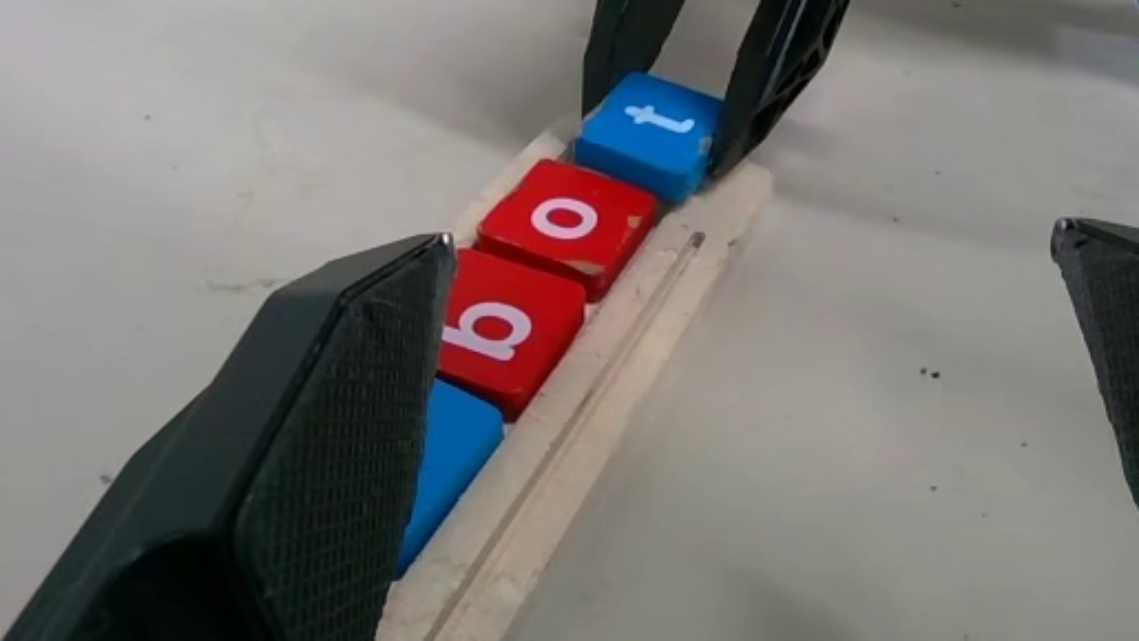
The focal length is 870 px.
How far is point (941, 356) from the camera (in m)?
0.189
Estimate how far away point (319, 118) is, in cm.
23.7
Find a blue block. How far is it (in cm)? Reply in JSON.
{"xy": [649, 133], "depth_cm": 21.0}
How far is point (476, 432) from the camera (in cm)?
15.1
